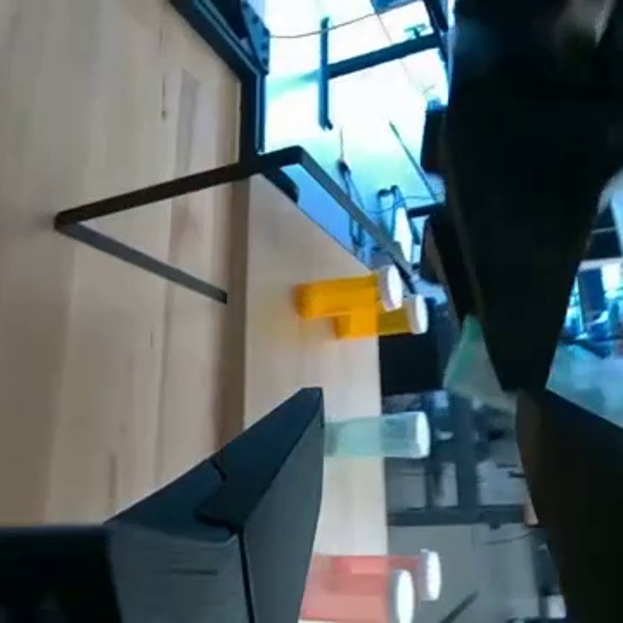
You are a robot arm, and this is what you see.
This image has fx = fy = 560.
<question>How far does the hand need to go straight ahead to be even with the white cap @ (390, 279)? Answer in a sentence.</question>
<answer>Along the gripper's pointing direction, the white cap @ (390, 279) lies ahead of the fingertips by 8.6 inches.</answer>
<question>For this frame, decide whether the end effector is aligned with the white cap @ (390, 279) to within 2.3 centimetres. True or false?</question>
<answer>False.</answer>
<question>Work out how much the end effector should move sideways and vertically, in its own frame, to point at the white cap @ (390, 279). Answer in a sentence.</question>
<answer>The alignment correction needed for the white cap @ (390, 279) in the gripper frame is 0.1 inches to the left and 1.6 inches down.</answer>
